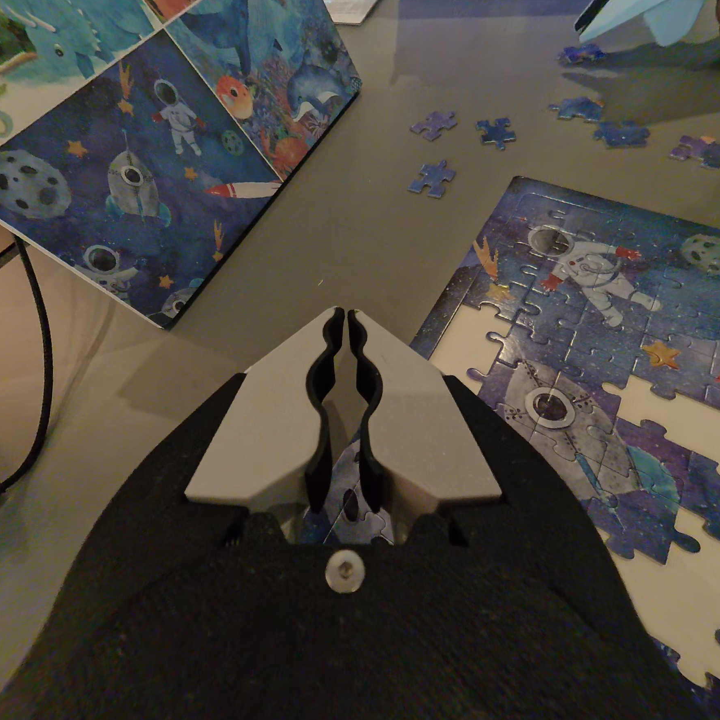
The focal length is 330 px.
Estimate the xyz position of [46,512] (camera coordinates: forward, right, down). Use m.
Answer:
(0.171, -0.166, 0.080)

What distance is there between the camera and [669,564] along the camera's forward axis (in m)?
0.142

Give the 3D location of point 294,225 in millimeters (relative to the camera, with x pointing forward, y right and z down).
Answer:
(243, -50, -102)

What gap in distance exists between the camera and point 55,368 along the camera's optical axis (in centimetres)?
20.8

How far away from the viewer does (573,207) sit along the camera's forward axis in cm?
22.6

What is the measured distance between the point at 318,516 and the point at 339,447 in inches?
1.32

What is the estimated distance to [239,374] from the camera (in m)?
0.095

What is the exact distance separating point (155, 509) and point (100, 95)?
0.752 ft

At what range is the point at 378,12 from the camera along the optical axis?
380 mm

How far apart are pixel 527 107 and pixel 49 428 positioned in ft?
1.395

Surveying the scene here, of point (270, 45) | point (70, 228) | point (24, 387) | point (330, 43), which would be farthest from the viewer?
point (330, 43)

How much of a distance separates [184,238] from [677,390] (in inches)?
11.53

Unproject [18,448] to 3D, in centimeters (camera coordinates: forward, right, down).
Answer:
(18.7, -19.9, 5.1)

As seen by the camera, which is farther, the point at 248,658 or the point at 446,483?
the point at 446,483

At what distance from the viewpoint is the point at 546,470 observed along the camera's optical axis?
72 mm

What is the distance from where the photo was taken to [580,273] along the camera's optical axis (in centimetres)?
20.3

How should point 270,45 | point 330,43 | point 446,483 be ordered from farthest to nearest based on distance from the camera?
point 330,43 → point 270,45 → point 446,483

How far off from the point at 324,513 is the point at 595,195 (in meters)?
0.269

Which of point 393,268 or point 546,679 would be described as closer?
point 546,679

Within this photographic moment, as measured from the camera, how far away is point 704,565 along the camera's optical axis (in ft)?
0.463

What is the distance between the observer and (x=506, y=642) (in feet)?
0.149

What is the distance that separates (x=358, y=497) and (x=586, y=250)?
0.205m

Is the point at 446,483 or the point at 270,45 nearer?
the point at 446,483
